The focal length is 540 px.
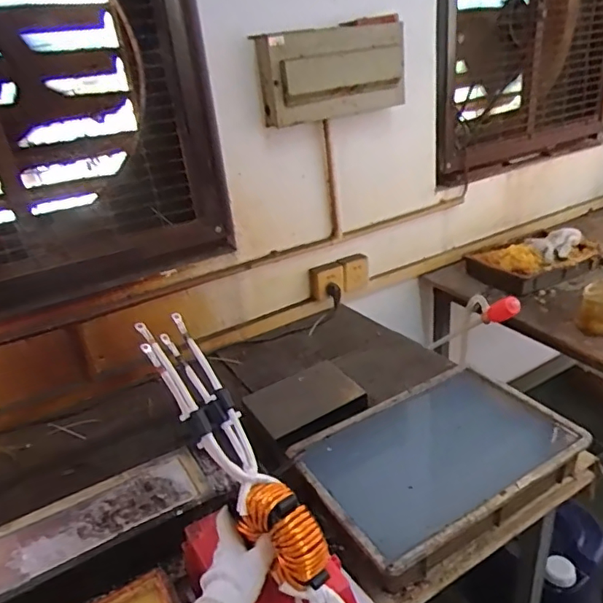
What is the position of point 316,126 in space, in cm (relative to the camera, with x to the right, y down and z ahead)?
(3.6, -41.8, 129.9)

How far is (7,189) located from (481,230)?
4.513 ft

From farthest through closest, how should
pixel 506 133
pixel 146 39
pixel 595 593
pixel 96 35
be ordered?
pixel 506 133 > pixel 595 593 > pixel 96 35 > pixel 146 39

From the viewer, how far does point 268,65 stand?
1194 millimetres

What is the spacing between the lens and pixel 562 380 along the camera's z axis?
2183 millimetres

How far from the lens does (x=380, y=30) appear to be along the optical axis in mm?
1297

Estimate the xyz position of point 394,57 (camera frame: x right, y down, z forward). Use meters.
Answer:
(0.228, -0.594, 1.319)

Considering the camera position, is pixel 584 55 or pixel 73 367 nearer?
pixel 73 367

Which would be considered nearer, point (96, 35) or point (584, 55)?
point (96, 35)

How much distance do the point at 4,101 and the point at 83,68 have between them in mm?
220

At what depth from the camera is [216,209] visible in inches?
50.26

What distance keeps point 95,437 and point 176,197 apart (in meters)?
0.550

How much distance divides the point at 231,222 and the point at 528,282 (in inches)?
33.11

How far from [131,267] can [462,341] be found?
3.103ft

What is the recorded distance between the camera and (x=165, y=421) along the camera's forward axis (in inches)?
42.65

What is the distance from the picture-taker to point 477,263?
161.4 cm

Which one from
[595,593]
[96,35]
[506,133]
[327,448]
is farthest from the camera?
[506,133]

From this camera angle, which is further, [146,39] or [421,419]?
[146,39]

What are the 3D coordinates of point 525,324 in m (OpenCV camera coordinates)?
(0.587, 0.059, 1.388)

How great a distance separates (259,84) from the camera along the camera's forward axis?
1208 millimetres

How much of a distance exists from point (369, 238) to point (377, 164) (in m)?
0.212

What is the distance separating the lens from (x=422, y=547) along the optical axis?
721 mm

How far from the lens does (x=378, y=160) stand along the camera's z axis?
1.455 m
